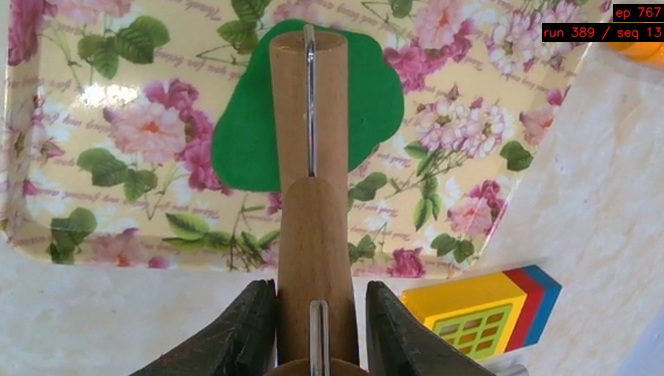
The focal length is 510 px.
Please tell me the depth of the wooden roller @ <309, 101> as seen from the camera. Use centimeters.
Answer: About 19.8 centimetres.
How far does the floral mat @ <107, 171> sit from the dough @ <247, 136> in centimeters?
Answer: About 6.9 centimetres.
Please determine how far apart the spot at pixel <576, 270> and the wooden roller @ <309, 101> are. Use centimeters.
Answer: About 37.0 centimetres.
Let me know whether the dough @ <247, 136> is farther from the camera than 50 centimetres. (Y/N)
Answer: N.
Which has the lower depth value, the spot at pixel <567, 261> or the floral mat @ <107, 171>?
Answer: The floral mat @ <107, 171>.
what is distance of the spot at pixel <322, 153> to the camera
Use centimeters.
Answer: About 20.2 centimetres.
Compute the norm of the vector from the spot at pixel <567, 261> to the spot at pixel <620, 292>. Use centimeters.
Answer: About 12.4 centimetres.
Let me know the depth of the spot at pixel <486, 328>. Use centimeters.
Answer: About 38.4 centimetres.
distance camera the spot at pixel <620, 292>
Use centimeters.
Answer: About 51.9 centimetres.
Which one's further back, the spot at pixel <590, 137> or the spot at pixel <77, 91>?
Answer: The spot at pixel <590, 137>.
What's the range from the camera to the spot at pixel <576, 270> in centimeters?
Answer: About 46.1 centimetres.
